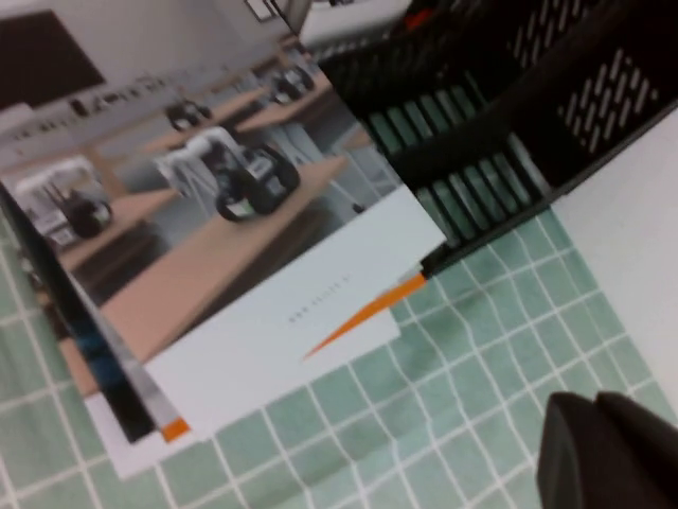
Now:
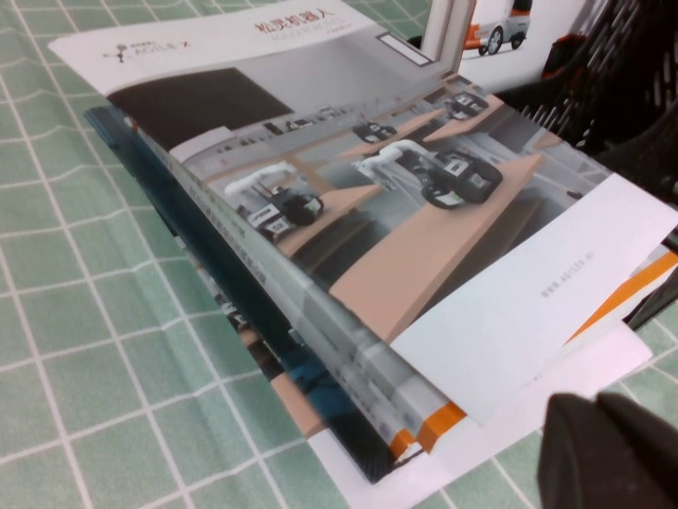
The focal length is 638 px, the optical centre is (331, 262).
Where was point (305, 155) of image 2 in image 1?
[106, 147]
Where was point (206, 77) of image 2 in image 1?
[17, 28]
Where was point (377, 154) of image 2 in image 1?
[183, 147]
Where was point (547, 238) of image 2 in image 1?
[316, 256]
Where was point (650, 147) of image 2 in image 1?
[466, 128]
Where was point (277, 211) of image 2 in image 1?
[64, 219]
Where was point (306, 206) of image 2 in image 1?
[94, 214]
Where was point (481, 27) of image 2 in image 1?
out of view
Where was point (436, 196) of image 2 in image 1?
[228, 205]
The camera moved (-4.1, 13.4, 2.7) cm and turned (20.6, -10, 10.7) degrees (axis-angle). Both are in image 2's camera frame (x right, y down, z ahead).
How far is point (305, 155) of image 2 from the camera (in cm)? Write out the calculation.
In image 1: (106, 147)
Lens distortion: small
With the camera's turn undone = (106, 147) rotated by (-20.6, 10, -10.7) degrees = (228, 410)
Parallax in y = 410 − 155 = 255 px
Pixels from centre = 410 − 262 = 148 px
Depth = (focal length × move down − pixels from centre × move ahead) ÷ parallax = (638 × 13.4 − 148 × 2.7) ÷ 255 = (8549.2 − 399.6) ÷ 255 = 8149.6 ÷ 255 = 32.0 cm
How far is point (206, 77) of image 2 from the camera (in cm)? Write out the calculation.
In image 1: (17, 28)
Lens distortion: small
With the camera's turn undone = (17, 28) rotated by (-20.6, 10, -10.7) degrees = (144, 318)
Parallax in y = 318 − 77 = 241 px
Pixels from centre = 318 − 262 = 56 px
Depth = (focal length × move down − pixels from centre × move ahead) ÷ parallax = (638 × 13.4 − 56 × 2.7) ÷ 241 = (8549.2 − 151.2) ÷ 241 = 8398 ÷ 241 = 34.8 cm
